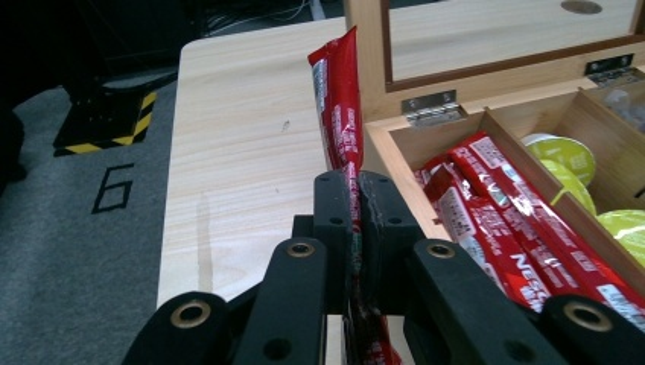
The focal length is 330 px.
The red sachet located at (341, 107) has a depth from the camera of 11.5 cm.
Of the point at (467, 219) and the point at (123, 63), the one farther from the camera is the point at (123, 63).
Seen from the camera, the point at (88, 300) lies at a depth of 83.5 cm.
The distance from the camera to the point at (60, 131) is 125.4 cm.
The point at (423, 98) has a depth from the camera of 21.0 cm.
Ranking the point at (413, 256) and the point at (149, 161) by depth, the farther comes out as the point at (149, 161).
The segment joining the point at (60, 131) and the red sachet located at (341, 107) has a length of 153.3 cm.
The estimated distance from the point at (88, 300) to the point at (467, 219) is 99.3 cm.
